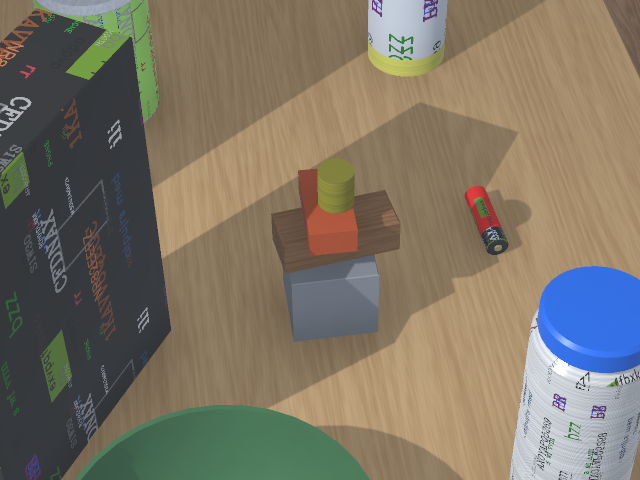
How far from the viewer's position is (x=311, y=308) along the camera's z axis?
0.824m

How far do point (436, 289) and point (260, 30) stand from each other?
0.287 metres

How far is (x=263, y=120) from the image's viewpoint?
0.985 m

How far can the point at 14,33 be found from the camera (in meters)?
0.696

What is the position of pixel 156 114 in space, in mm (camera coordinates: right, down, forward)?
(-114, -88, 991)

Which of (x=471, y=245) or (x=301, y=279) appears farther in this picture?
(x=471, y=245)

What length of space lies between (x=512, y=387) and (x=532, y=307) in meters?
0.064

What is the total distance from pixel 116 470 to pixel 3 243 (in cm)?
14.6

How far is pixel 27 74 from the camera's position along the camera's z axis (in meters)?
0.674

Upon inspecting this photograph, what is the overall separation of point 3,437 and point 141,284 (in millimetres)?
130

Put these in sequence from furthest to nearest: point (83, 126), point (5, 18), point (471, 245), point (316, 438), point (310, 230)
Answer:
1. point (5, 18)
2. point (471, 245)
3. point (310, 230)
4. point (316, 438)
5. point (83, 126)

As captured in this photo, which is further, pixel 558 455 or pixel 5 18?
pixel 5 18

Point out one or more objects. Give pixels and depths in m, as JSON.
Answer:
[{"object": "block", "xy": [324, 223], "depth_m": 0.786}, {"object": "cylinder", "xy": [336, 185], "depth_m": 0.775}]

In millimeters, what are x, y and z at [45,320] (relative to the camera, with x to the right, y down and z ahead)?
(-136, 40, 703)

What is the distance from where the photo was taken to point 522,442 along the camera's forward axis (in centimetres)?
72.1

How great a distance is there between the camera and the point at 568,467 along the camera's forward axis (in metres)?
0.702

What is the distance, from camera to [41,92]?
0.664 metres

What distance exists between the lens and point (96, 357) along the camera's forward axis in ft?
2.523
